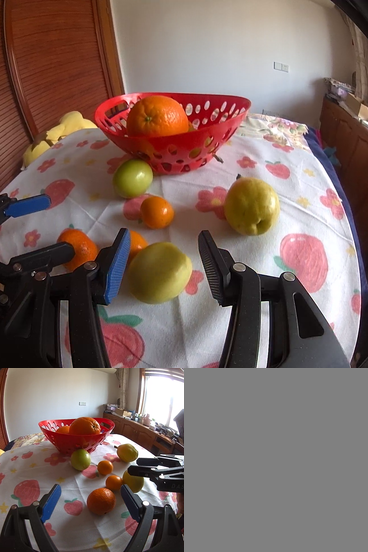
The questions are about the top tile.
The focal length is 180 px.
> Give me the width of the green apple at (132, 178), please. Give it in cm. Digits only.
5.3
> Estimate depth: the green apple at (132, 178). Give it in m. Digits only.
0.206
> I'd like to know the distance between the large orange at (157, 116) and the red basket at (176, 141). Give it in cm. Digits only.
3.3
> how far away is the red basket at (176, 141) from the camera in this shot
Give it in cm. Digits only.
17.5
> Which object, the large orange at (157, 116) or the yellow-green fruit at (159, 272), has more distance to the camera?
large orange
